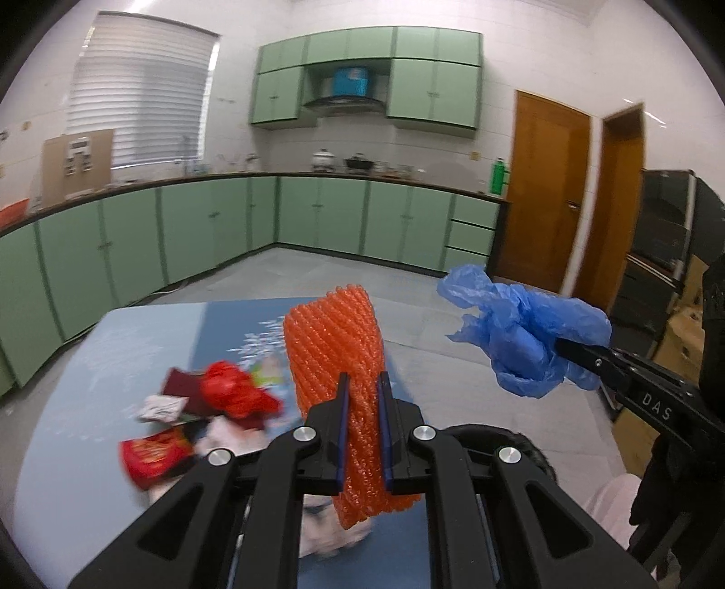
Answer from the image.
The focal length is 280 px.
Question: Distance from the surface at (x=552, y=199) to the surface at (x=428, y=261)?
Answer: 4.9 ft

Question: I want to know how far the surface at (x=462, y=138) is from the camera.
Answer: 7.2 ft

Question: Camera distance of the surface at (x=552, y=199)?
Answer: 7.0 ft

Question: When you look at this photo, can you tell me which of the two, the surface at (x=247, y=318) or the surface at (x=428, y=261), is positioned farther away from the camera that took it?
Answer: the surface at (x=428, y=261)

Question: Taking the surface at (x=244, y=417) as the closer one, how much farther is the surface at (x=303, y=219)?
Answer: 7.4 ft

Question: What distance separates the surface at (x=303, y=219) from the surface at (x=244, y=417)?
Answer: 8.2 ft

Question: Say the depth of the surface at (x=398, y=185).
Answer: 6.9 ft

